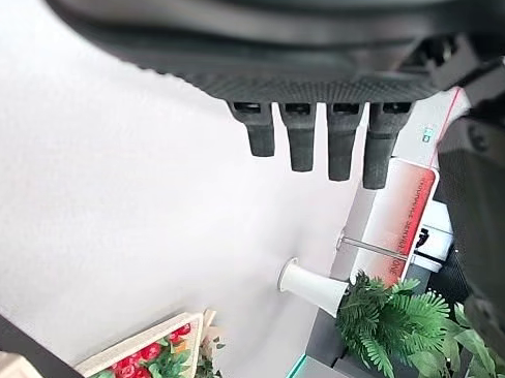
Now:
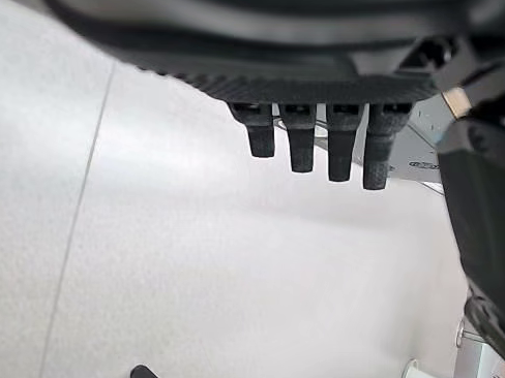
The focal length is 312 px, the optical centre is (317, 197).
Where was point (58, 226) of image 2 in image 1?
out of view
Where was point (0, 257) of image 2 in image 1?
out of view
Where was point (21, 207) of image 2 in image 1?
out of view
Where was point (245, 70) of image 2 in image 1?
on the gripper
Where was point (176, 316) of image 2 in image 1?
out of view
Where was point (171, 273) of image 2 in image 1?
out of view
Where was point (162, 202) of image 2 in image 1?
out of view
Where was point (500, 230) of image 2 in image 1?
on the gripper
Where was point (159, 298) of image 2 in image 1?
out of view
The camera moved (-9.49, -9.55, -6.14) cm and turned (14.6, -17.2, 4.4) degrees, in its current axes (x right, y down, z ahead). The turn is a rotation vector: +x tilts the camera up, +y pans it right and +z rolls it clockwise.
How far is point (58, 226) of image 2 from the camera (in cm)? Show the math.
In image 1: out of view, so can't triangulate
Depth ≈ 51.8 cm
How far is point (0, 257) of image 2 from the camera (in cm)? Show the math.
In image 1: out of view, so can't triangulate
Depth ≈ 46.5 cm
